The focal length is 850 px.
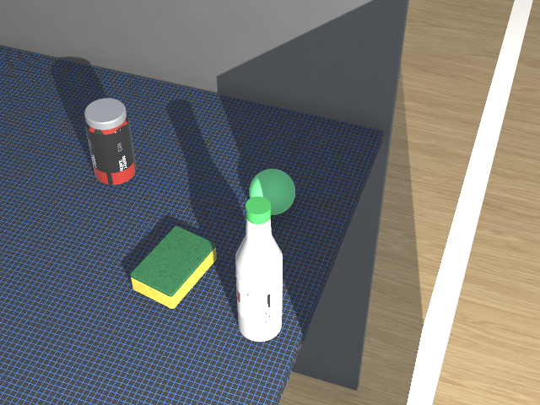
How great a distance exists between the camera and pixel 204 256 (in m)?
1.216

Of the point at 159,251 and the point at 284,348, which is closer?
the point at 284,348

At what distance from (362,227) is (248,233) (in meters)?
0.659

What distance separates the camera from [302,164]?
1.401m

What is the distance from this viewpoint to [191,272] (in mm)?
1195

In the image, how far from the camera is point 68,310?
1.189m

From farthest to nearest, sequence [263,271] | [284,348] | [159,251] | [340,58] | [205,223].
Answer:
[340,58]
[205,223]
[159,251]
[284,348]
[263,271]

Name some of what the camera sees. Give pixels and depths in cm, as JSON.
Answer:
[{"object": "jar", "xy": [110, 141], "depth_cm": 129.6}, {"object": "bottle", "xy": [259, 275], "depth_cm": 105.4}]

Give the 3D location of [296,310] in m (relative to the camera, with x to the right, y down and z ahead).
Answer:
(0.037, 0.150, 1.190)

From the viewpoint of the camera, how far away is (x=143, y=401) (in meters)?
1.087

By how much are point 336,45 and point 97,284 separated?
541 mm

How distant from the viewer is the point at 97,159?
4.361ft

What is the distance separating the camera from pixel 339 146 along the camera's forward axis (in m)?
1.433

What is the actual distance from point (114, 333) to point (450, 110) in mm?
1885

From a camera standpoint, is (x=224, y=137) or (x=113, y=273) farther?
(x=224, y=137)

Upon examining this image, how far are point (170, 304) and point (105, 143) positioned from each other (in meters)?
0.281

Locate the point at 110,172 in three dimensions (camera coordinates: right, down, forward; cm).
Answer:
(-25.0, -4.7, 134.1)

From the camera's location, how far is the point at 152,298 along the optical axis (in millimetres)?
1200
